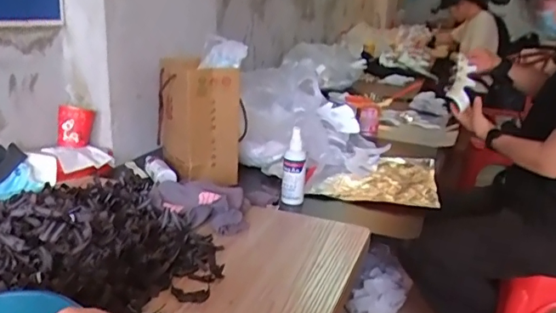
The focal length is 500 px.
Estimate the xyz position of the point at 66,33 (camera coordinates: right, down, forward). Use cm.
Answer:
(-41.3, -24.0, 98.4)

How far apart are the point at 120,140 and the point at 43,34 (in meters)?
0.246

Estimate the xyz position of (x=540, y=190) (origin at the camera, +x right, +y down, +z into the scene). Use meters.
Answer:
(0.632, 0.081, 1.215)

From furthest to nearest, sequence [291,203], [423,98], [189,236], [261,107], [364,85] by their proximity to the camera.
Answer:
[364,85] > [423,98] > [261,107] > [291,203] > [189,236]

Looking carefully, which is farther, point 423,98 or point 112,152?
point 423,98

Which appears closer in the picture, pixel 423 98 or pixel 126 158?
pixel 126 158

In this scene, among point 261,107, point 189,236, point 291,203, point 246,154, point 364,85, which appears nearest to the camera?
point 189,236

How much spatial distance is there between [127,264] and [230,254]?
0.134 metres

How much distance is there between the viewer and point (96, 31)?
0.958 meters

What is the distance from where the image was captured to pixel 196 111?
89.2 cm

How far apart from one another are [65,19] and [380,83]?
1.705 metres

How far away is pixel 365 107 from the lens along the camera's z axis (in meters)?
1.375

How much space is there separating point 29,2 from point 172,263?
634 millimetres

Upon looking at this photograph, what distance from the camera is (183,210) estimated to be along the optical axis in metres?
0.742

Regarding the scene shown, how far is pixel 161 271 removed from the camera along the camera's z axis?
0.594 m

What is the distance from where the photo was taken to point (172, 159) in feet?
3.108

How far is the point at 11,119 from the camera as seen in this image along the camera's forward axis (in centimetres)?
89.0

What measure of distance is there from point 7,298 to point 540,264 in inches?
47.20

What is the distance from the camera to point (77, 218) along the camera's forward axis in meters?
0.602

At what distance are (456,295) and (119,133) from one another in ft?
3.028

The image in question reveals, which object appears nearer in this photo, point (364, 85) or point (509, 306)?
point (509, 306)

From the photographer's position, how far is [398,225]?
87.1 cm

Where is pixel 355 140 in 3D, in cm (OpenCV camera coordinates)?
(19.0, -3.9, 123.4)
